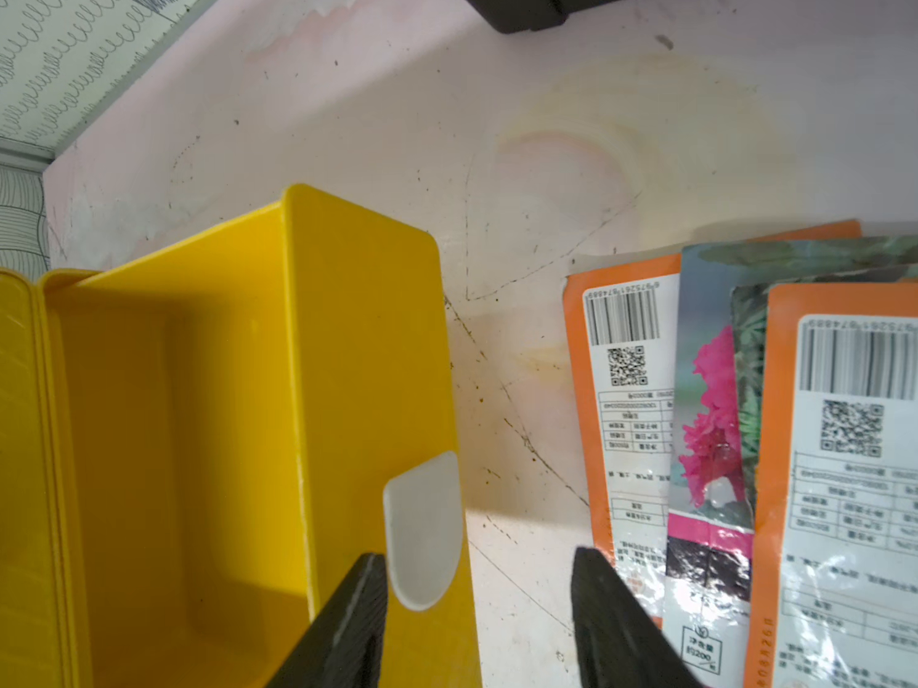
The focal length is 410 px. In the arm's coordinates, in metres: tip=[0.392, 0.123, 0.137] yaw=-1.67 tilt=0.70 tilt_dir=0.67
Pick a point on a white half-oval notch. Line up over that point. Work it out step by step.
White half-oval notch: at (421, 495)
Spot straight below the gripper: (601, 458)
Offset right in the picture ≈ -0.028 m
Offset up in the picture ≈ 0.007 m, after correcting for the viewing angle (in raw pixels, the point is below the landing spot)
Picture right, in the arm's axes = (cos(yaw), sin(yaw)) = (cos(-1.67), sin(-1.67)) = (-0.099, -0.995)
Picture up, in the arm's axes = (-sin(yaw), cos(yaw)) = (0.995, -0.099)
Move = offset right · picture right + offset up · picture up = -0.028 · (-0.099, -0.995) + 0.007 · (0.995, -0.099) = (0.010, 0.027) m
Goal = tip + move = (0.392, 0.123) + (0.010, 0.027) = (0.402, 0.150) m
Distance to move = √(0.010² + 0.027²) = 0.029 m
Lined up to begin with (within 0.02 m)? 0.029 ≥ 0.02, so no
